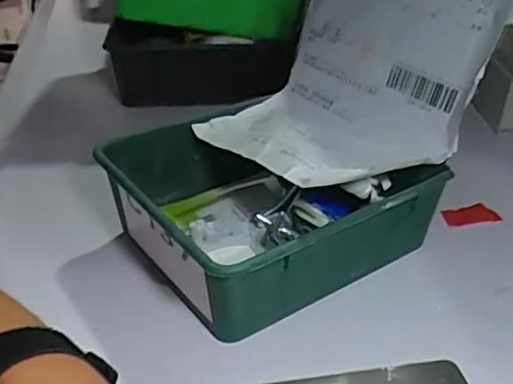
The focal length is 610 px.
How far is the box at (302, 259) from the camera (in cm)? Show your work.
Edges: (93, 154), (436, 210)
True size ≈ 22.1 cm
Size in pixels = √((436 − 93)² + (210 − 154)²) = 348 px
Distance from the camera = focal length × true size ÷ size in pixels = 610 × 22.1 ÷ 348 = 38.7 cm
